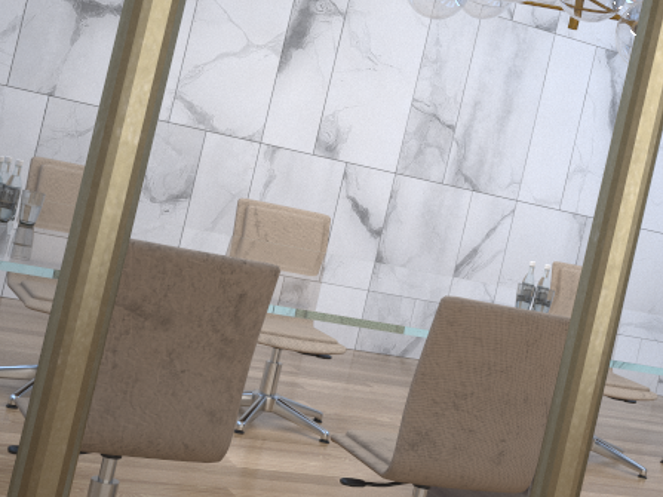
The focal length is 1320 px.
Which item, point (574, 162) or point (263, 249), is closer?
point (263, 249)

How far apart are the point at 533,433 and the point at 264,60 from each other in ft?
16.4

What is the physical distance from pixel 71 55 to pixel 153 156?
803 mm

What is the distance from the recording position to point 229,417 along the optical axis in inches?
145

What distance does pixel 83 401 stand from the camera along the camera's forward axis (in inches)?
20.9

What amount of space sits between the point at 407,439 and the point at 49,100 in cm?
490

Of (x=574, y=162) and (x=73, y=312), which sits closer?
(x=73, y=312)

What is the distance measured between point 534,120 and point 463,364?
5.80 m

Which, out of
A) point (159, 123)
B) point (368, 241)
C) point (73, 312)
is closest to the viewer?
point (73, 312)

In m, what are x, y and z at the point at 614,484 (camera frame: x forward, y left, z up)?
(6.60, -1.42, -1.18)

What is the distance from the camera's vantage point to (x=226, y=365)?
143 inches

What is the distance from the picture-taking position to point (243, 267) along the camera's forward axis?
3.54 meters

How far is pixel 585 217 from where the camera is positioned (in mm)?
9728

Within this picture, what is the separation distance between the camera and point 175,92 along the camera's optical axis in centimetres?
845

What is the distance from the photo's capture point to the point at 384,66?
8.94 metres

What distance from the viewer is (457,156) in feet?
30.3

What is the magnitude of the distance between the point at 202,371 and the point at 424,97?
5722mm

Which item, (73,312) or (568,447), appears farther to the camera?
(568,447)

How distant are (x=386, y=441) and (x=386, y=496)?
125cm

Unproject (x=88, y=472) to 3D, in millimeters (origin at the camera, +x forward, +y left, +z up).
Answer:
(4917, 862, -796)

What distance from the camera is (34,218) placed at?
4679 mm

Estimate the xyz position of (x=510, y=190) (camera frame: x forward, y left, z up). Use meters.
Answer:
(9.46, -1.30, 0.42)

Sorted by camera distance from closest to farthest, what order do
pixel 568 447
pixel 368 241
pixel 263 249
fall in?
pixel 568 447, pixel 263 249, pixel 368 241
